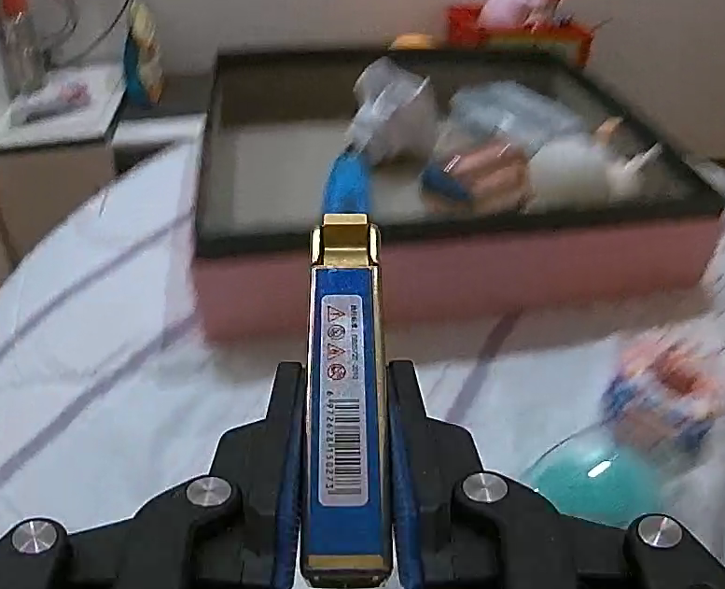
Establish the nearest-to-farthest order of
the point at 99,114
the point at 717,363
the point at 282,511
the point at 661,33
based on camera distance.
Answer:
the point at 282,511 < the point at 717,363 < the point at 99,114 < the point at 661,33

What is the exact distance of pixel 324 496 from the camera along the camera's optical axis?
94 mm

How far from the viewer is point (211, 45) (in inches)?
50.64

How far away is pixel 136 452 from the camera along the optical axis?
20.7 cm

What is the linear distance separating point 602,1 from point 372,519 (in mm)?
1700

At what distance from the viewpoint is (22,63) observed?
42.40 inches

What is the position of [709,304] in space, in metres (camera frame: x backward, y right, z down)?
(-0.284, 0.197, 0.011)

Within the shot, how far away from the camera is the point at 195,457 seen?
20.9 cm

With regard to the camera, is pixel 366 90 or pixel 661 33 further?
pixel 661 33

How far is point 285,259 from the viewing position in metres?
0.23

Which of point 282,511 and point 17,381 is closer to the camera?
point 282,511

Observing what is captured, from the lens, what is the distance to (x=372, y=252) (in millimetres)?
139

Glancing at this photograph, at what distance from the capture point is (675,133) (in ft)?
5.72

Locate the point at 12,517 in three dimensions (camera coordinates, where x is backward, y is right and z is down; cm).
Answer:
(-17.6, -12.9, 8.8)

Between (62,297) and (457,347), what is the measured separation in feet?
0.65

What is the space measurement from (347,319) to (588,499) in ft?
0.38

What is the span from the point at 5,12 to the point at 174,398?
1233 millimetres

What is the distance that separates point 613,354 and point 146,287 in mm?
234

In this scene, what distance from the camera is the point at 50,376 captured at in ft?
0.75

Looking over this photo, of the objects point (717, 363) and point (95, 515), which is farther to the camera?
point (717, 363)

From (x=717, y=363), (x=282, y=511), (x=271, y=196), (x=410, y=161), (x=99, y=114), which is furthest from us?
(x=99, y=114)

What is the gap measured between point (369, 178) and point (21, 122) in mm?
1013

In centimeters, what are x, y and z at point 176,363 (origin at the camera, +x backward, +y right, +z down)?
(-24.4, -8.1, 3.2)
